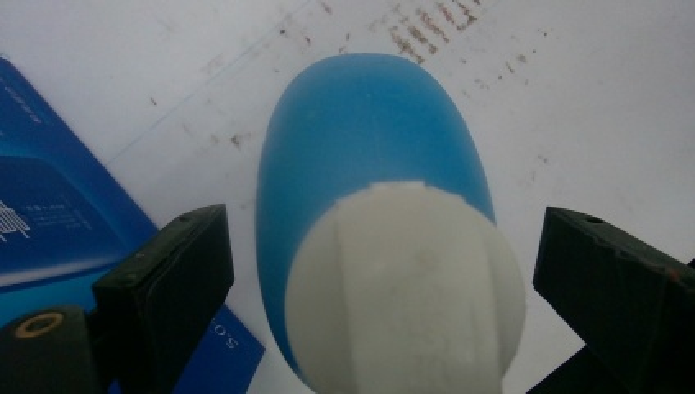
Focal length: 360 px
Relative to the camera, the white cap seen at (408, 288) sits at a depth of 0.040 meters.
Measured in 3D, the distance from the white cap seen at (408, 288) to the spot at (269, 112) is 0.209 meters.
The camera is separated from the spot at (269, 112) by 0.230 meters.
